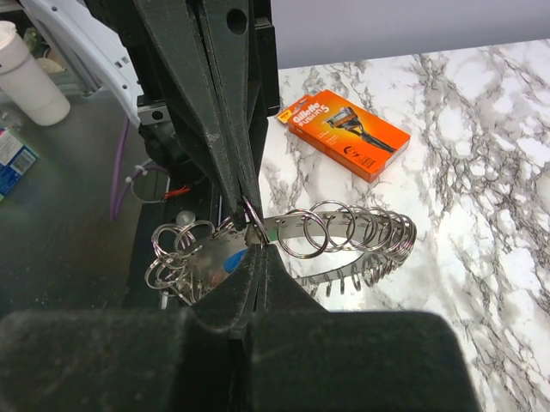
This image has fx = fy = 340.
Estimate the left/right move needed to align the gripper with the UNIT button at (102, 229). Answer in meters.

I don't see the UNIT button anywhere in the frame.

